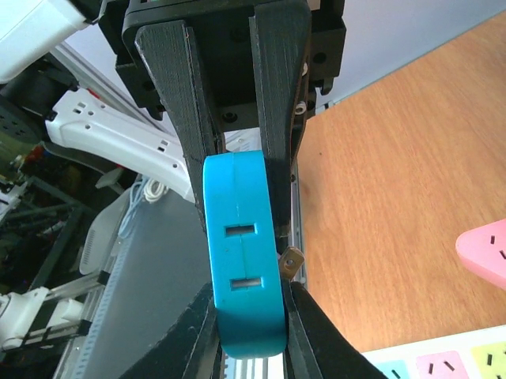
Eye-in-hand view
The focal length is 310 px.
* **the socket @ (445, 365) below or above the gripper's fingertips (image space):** below
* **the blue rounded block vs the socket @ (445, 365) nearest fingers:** blue rounded block
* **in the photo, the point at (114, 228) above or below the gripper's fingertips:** above
